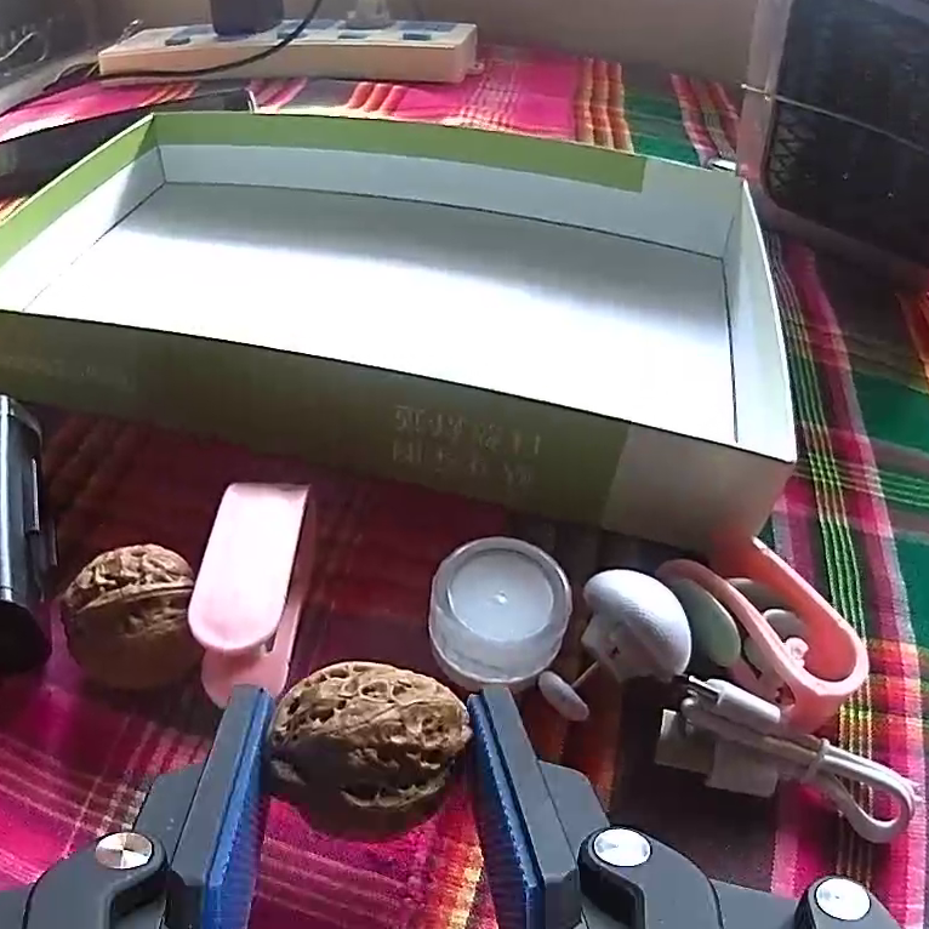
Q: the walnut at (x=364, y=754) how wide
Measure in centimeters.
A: 2.8 cm
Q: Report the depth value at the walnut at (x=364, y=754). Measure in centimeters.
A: 10.2 cm
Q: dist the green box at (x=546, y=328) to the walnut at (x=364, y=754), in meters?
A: 0.163 m
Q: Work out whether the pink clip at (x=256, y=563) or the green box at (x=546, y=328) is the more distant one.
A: The green box
